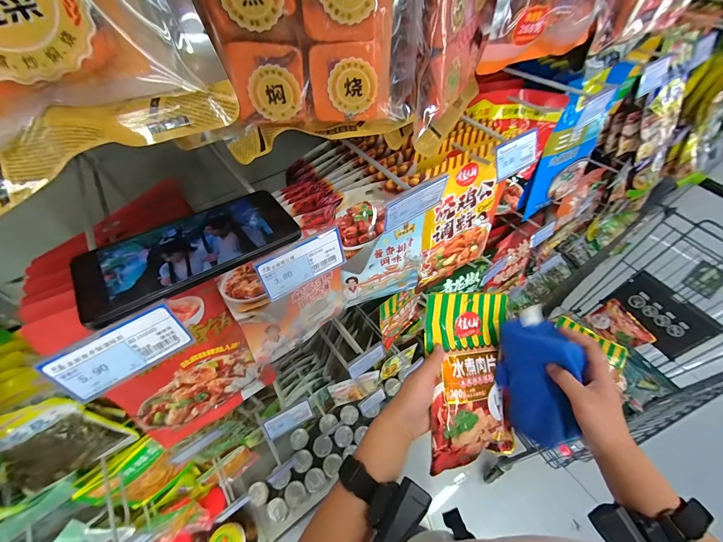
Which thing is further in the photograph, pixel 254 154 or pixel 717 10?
pixel 717 10

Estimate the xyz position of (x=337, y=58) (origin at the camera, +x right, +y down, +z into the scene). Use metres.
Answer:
(-0.018, -0.160, 0.231)

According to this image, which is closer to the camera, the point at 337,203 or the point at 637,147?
the point at 337,203

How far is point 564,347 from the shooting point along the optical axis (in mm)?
388

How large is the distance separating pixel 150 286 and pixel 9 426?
1.448 feet

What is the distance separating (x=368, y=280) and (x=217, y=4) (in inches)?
13.29

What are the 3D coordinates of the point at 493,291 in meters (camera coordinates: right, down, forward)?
(0.405, 0.063, 0.939)

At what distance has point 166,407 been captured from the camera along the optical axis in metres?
0.368

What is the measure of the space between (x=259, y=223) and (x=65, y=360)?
16.0 cm

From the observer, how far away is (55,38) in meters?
0.110

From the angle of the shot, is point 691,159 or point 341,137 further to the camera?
point 691,159

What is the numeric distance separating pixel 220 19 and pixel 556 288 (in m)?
1.723

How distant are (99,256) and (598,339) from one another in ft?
3.336

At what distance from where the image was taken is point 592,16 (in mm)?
367

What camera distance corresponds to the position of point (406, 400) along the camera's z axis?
359mm

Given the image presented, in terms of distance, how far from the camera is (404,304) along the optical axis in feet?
2.525

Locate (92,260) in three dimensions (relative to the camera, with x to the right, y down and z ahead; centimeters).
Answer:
(-21.0, -0.8, 24.0)

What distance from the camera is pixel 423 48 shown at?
25.7 centimetres

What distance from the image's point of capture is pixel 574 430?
0.376 metres

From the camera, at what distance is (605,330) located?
1.035m

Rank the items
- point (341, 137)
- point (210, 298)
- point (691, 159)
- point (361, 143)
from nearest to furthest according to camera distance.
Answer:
1. point (341, 137)
2. point (210, 298)
3. point (361, 143)
4. point (691, 159)

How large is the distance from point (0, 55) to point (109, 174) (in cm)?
45.0

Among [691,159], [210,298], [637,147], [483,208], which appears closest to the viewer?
[210,298]
